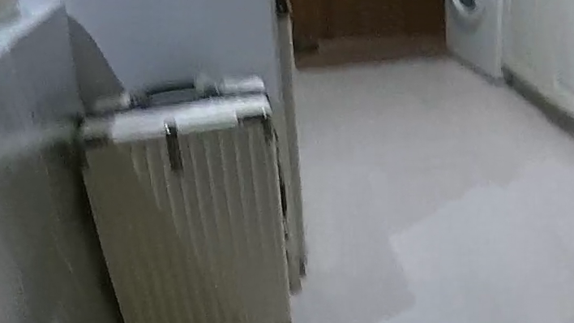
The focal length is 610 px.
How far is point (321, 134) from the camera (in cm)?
225.5
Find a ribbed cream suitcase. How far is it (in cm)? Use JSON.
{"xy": [180, 172], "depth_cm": 100.8}
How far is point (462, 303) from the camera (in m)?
1.378
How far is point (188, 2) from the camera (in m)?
1.072
